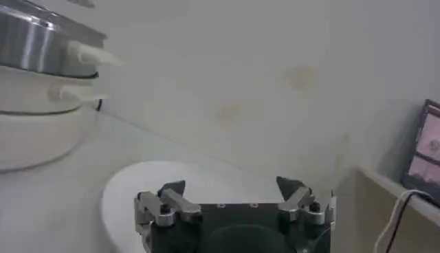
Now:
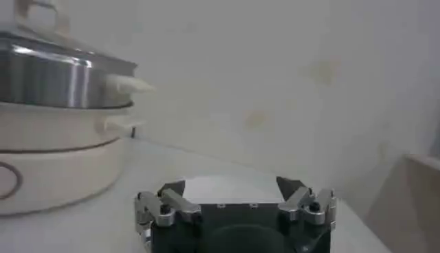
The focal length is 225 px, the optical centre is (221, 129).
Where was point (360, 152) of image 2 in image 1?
[318, 158]
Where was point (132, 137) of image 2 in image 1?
[97, 109]
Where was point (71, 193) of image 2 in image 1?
[16, 158]
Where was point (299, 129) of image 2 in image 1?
[266, 128]
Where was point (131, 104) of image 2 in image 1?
[95, 76]
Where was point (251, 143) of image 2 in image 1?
[218, 134]
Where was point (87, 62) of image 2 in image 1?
[48, 24]
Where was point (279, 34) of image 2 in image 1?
[262, 32]
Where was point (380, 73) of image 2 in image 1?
[348, 88]
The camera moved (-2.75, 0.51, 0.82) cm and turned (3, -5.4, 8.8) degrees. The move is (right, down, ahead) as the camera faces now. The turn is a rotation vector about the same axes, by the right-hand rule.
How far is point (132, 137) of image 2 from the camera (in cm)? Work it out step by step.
In image 1: (97, 109)
Lens distortion: small
Corrected for the turn = (97, 109) rotated by (-3, 5.4, -8.8) degrees = (123, 138)
Shift in x = 123 - 132 = -9 px, too small to triangulate
Estimated depth ≈ 68.9 cm
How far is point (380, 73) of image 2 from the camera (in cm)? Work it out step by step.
In image 1: (348, 88)
Lens distortion: small
Corrected for the turn = (348, 88) rotated by (-3, 5.4, -8.8) degrees = (368, 77)
Shift in x = 368 - 380 = -12 px
Pixels from centre = 368 - 221 = 147 px
Depth = (focal length * move right - pixels from centre * move ahead) / shift = (225 * (-2.75) - 147 * 0.82) / (-12) = (-618.75 - 120.54) / (-12) = -739.29 / (-12) = 61.6 cm
